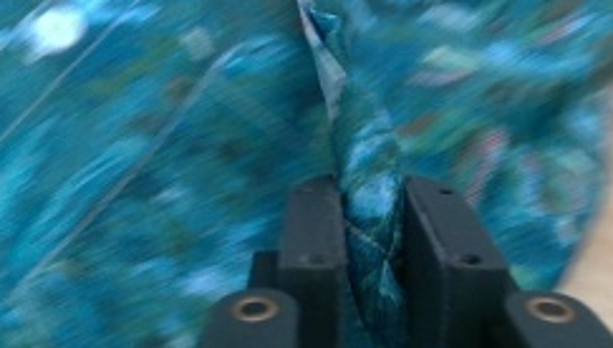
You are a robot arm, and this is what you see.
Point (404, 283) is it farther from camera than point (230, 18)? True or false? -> False
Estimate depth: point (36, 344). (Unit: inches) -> Approximately 5.0 inches
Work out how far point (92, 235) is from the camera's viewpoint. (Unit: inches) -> Approximately 5.5 inches
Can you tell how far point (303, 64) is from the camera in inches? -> Approximately 6.4 inches
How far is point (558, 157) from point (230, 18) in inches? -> Approximately 4.1 inches
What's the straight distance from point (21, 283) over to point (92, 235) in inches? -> Approximately 0.8 inches
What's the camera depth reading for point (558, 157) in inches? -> Approximately 5.9 inches
